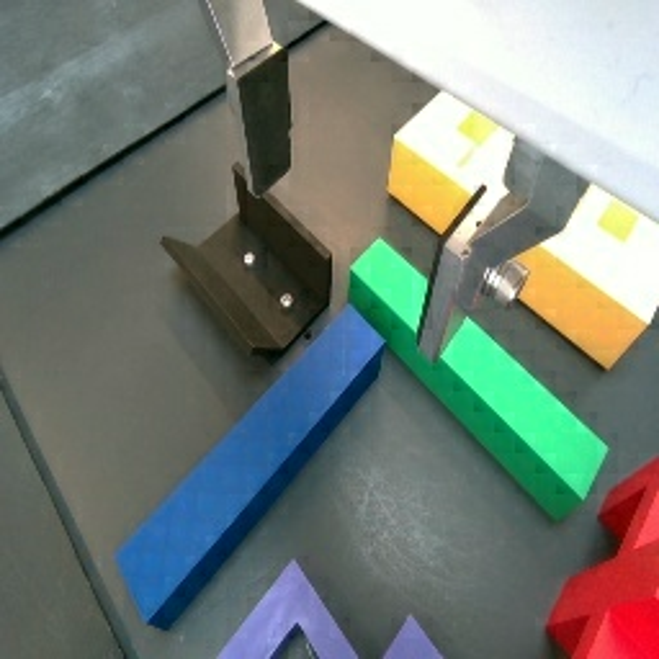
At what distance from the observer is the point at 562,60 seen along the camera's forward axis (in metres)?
0.062

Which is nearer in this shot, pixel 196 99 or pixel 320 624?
pixel 320 624

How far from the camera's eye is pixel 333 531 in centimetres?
27.2

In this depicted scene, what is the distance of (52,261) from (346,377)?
0.292m

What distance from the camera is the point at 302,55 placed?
0.524 m

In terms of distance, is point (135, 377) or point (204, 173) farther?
point (204, 173)

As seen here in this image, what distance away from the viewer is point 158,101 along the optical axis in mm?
457

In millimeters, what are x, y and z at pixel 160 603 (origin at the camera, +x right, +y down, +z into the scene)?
(-89, 114, 220)

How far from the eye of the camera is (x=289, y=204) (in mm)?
407

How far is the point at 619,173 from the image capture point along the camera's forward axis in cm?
6.2

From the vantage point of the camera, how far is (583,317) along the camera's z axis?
31.5 cm

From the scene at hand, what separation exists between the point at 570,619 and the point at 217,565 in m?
0.209

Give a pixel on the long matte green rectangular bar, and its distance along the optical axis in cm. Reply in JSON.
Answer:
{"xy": [474, 384], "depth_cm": 28.0}

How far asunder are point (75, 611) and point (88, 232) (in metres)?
0.260

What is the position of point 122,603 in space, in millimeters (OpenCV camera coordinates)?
(-127, 131, 252)

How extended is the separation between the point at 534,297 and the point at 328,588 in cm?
24.3

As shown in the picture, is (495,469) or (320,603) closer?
(320,603)

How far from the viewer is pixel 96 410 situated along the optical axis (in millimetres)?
309
